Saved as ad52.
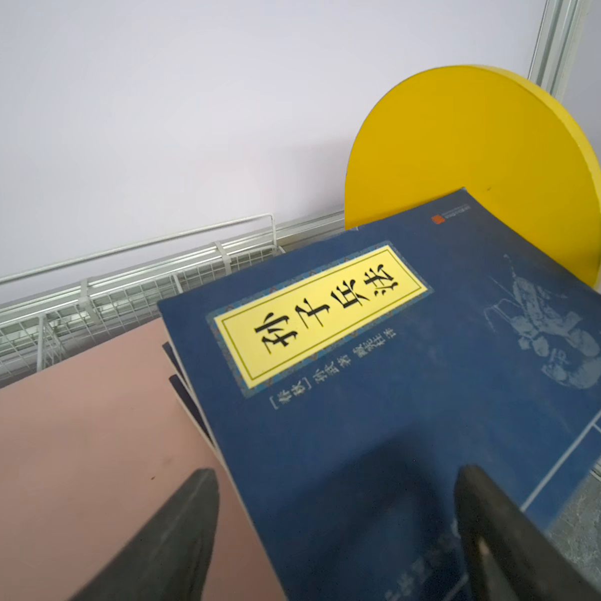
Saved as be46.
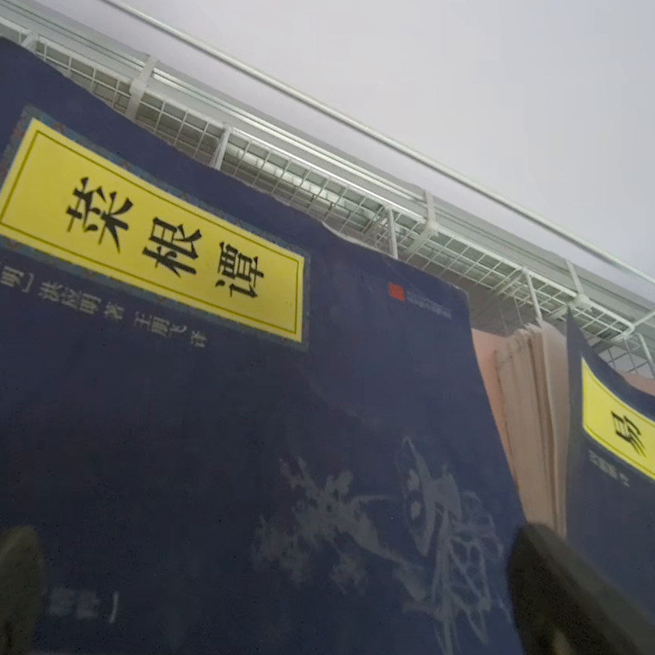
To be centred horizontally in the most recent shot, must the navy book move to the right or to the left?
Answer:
right
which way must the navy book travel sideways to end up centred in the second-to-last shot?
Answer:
left
